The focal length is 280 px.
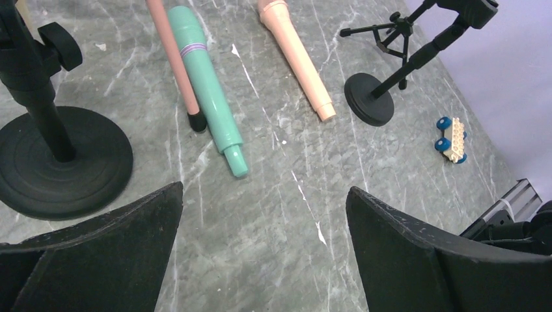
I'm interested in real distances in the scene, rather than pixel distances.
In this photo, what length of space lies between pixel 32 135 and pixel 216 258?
21.2 cm

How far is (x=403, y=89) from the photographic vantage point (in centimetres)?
60.6

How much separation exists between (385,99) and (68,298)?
0.551 m

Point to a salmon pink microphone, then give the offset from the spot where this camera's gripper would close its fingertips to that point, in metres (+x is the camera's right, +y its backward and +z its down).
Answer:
(296, 58), offset (0.040, -0.296, -0.175)

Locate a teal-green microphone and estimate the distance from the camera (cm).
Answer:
(208, 110), 34.1 cm

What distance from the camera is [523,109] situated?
66.6cm

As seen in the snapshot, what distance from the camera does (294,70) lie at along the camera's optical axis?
1.486 ft

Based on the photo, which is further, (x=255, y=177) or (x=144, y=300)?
(x=255, y=177)

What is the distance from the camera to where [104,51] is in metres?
0.338

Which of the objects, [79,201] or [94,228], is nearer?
[94,228]

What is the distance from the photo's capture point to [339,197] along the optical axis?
0.413 metres

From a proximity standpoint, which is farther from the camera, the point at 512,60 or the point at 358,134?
the point at 512,60

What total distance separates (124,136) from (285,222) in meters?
0.213

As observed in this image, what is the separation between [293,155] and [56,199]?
274 mm

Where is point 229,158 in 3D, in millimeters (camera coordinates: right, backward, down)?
(-55, -336, 1)

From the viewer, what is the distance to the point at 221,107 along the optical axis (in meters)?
0.345

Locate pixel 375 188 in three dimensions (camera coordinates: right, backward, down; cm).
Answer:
(16.1, -45.2, 5.0)

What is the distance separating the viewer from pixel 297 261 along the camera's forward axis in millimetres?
345

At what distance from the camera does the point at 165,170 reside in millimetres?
317
